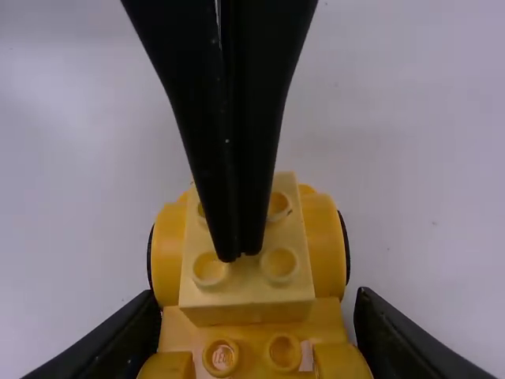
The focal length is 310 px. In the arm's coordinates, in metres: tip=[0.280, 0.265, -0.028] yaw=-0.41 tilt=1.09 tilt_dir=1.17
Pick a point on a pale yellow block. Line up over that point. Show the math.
Pale yellow block: pixel (244, 313)
Spot straight below the gripper: (255, 306)
Error right in the picture ≈ -0.002 m
Error up in the picture ≈ -0.007 m
Picture right, in the arm's axes = (cos(yaw), sin(yaw)) = (cos(-0.41), sin(-0.41)) = (0.917, -0.399)
Picture up, in the arm's axes = (-sin(yaw), cos(yaw)) = (0.399, 0.917)
Move = error right × picture right + error up × picture up = -0.002 × (0.917, -0.399) + (-0.007) × (0.399, 0.917) = (-0.005, -0.006) m
Target = tip + move = (0.280, 0.265) + (-0.005, -0.006) = (0.275, 0.259) m
Distance to move = √((-0.005)² + (-0.006)²) = 0.008 m
Lined up to begin with (within 0.02 m)? 0.008 < 0.02, so yes
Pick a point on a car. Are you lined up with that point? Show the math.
Car: pixel (327, 249)
Spot straight below the gripper: (255, 306)
Error right in the picture ≈ 0.020 m
Error up in the picture ≈ 0.009 m
Picture right, in the arm's axes = (cos(yaw), sin(yaw)) = (cos(-0.41), sin(-0.41)) = (0.917, -0.399)
Picture up, in the arm's axes = (-sin(yaw), cos(yaw)) = (0.399, 0.917)
Move = error right × picture right + error up × picture up = 0.020 × (0.917, -0.399) + 0.009 × (0.399, 0.917) = (0.022, 0.000) m
Target = tip + move = (0.280, 0.265) + (0.022, 0.000) = (0.302, 0.265) m
Distance to move = √(0.022² + 0.000²) = 0.022 m
Lined up (within 0.02 m)? 0.022 ≥ 0.02, so no
